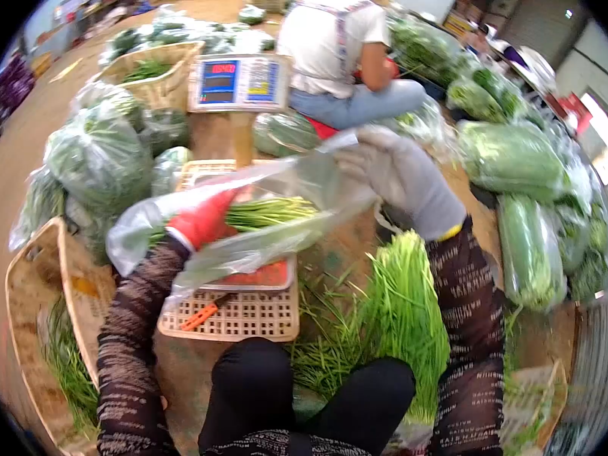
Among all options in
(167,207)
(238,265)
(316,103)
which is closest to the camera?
(167,207)

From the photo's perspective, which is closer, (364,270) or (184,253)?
(184,253)

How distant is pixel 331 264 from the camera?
32.84 inches

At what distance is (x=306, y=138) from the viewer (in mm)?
872

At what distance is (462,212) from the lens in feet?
0.677

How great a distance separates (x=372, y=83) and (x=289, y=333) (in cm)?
83.0

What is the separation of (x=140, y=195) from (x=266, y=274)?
0.463 metres

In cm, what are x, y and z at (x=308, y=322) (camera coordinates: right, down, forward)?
(1.5, 31.2, 72.9)

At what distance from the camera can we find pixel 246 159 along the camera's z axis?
67.3cm

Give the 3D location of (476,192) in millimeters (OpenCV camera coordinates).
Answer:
(965, -205, 1034)

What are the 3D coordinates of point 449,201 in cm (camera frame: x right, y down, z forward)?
(15.1, -2.8, 20.7)

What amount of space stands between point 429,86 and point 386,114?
1171 mm

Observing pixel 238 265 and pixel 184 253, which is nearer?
pixel 184 253

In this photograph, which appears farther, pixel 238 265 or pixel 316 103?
pixel 316 103

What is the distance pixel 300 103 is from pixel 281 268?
0.606 metres

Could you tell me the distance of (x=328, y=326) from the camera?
2.384 feet

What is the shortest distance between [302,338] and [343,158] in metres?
0.612

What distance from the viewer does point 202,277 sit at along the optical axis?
15.15 inches

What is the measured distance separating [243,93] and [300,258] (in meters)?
0.565

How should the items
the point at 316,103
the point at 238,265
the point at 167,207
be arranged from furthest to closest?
the point at 316,103, the point at 238,265, the point at 167,207

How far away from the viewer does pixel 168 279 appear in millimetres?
279

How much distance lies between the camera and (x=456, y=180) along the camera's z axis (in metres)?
0.963

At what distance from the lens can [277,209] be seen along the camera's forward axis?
0.525 m
